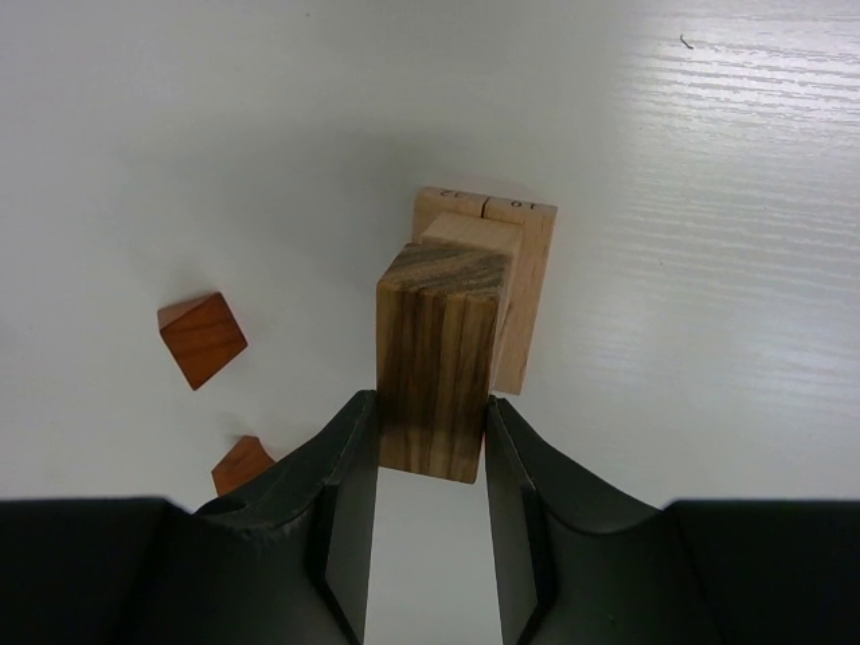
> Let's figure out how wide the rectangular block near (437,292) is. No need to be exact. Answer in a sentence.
The real width of the rectangular block near (437,292) is roughly 3 cm.
